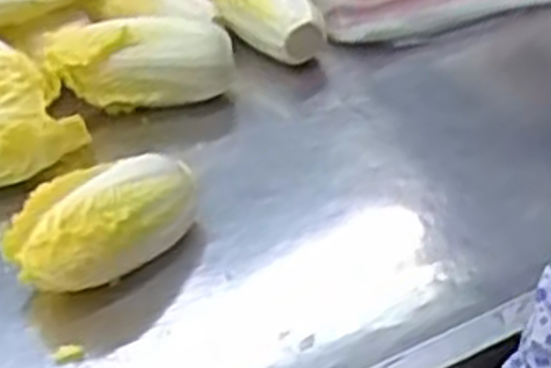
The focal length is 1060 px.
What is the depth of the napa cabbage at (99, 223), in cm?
58.5
